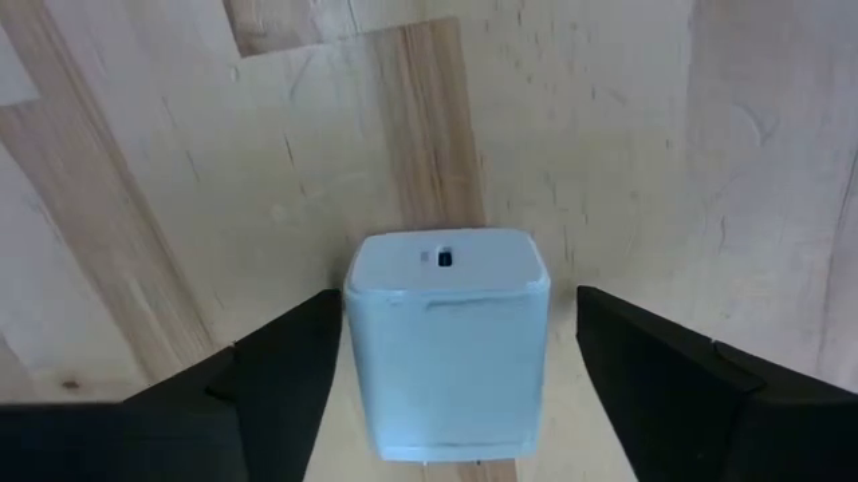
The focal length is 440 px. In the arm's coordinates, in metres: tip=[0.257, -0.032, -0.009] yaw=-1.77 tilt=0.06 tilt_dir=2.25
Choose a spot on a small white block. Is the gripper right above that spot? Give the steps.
Small white block: at (447, 340)
Spot straight below the gripper: (468, 312)
Error right in the picture ~ -0.005 m
Error up in the picture ~ 0.011 m (measured in the arm's xy plane; from this camera angle, the point appears below the landing spot)
Picture right, in the arm's axes = (cos(yaw), sin(yaw)) = (cos(-1.77), sin(-1.77)) = (-0.198, -0.980)
Picture up, in the arm's axes = (-sin(yaw), cos(yaw)) = (0.980, -0.198)
Move = error right * picture right + error up * picture up = -0.005 * (-0.198, -0.980) + 0.011 * (0.980, -0.198) = (0.012, 0.003) m
Goal = tip + move = (0.257, -0.032) + (0.012, 0.003) = (0.269, -0.029) m
Distance to move = sqrt(0.012**2 + 0.003**2) = 0.012 m
Lined up (within 0.02 m)? 0.012 < 0.02, so yes
